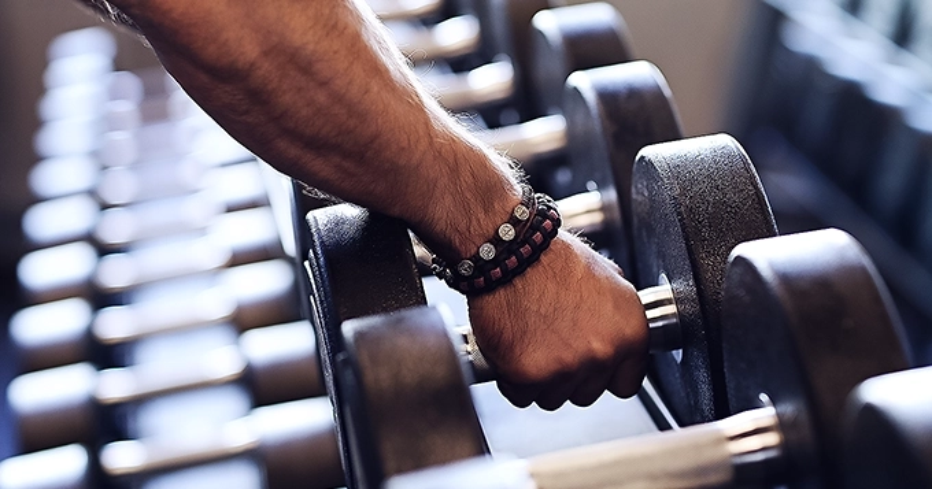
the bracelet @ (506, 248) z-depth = 88 centimetres
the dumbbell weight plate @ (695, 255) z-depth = 85 centimetres
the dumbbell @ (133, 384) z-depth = 118 centimetres
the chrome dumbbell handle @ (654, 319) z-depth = 89 centimetres
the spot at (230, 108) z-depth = 82 centimetres
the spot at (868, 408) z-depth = 68 centimetres
